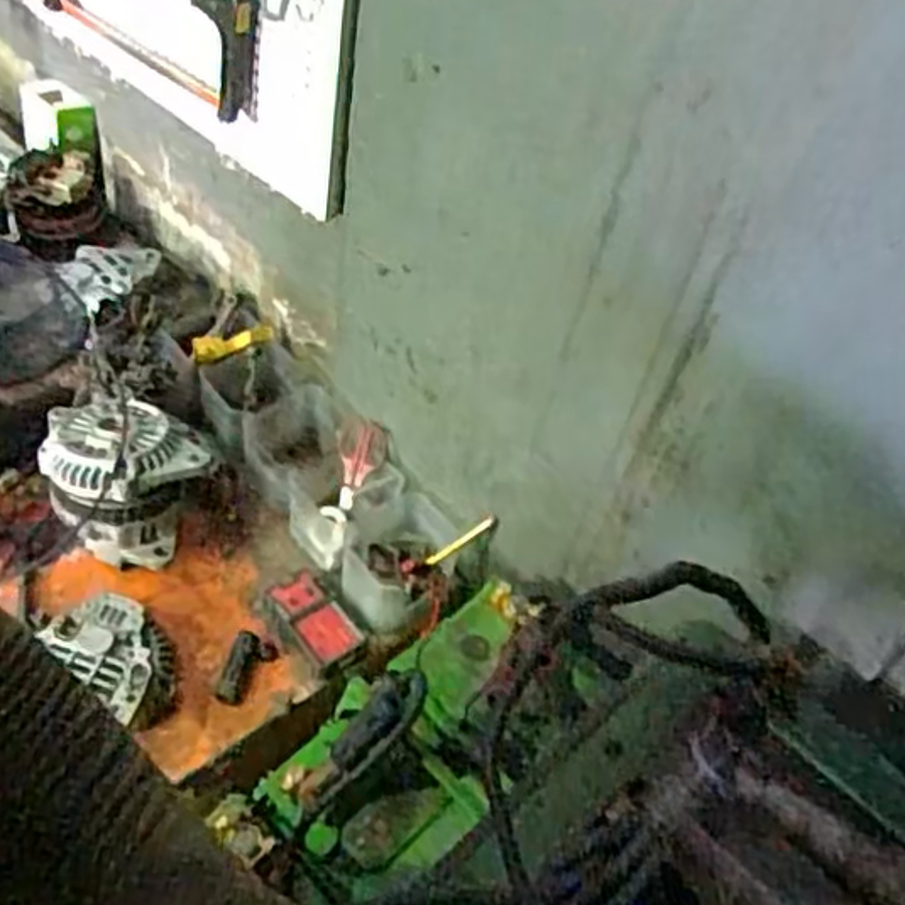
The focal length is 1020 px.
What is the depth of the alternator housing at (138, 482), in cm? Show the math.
Edges: (37, 464), (219, 464)
True span: about 18.8 cm
Span in pixels = 219 - 37 = 182 px
Distance = focal length * true span / span in pixels = 1020 * 18.8 / 182 = 105.4 cm
